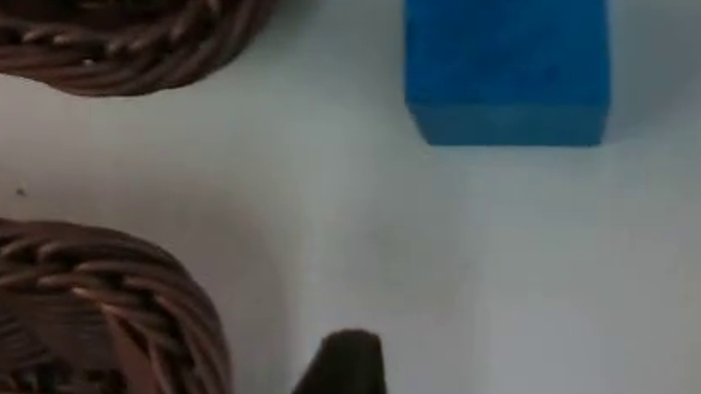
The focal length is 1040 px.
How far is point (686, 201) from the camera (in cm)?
28.4
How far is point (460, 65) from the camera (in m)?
0.249
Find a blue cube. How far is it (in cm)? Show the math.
Location: (503, 26)
Edge pixels: (405, 28), (609, 28)
Apparent size = 609 - 405 = 204 px
Actual size ≈ 4.9 cm
Distance = focal length × actual size / apparent size = 1040 × 4.9 / 204 = 25.0 cm
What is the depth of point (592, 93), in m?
0.245
